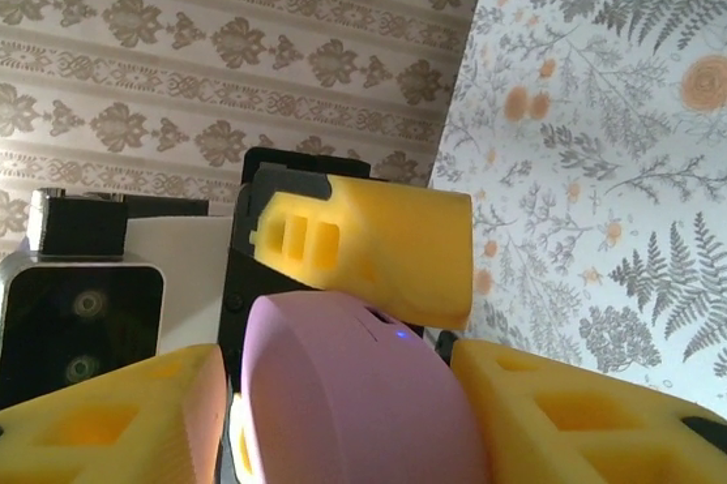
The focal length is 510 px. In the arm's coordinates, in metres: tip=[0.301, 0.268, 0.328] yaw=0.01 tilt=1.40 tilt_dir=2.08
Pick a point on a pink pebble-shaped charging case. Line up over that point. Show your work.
Pink pebble-shaped charging case: at (351, 399)
Where the gripper would land: (337, 364)
Gap right in the image ~ 0.021 m
Gap up in the image ~ -0.010 m
Image right, in the arm's axes = (cos(yaw), sin(yaw)) = (cos(0.01), sin(0.01)) = (1.000, 0.010)
Image up, in the arm's axes = (-sin(yaw), cos(yaw)) = (-0.010, 1.000)
Move = gap right * image right + gap up * image up = 0.021 * (1.000, 0.010) + (-0.010) * (-0.010, 1.000) = (0.021, -0.010) m
Goal = tip + move = (0.301, 0.268) + (0.021, -0.010) = (0.322, 0.258) m
Length of the move = sqrt(0.021**2 + (-0.010)**2) = 0.023 m
Lined up to begin with (within 0.02 m)? 0.023 >= 0.02, so no
